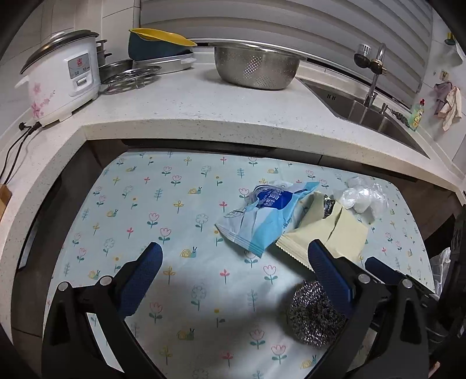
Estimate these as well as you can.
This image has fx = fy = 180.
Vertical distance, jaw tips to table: 3.2in
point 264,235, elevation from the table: 1.8in
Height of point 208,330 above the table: 0.0in
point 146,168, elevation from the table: 0.0in
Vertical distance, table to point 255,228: 1.7in
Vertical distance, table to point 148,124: 2.5in
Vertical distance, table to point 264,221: 1.9in
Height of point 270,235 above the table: 1.8in
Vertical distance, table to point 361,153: 1.8in
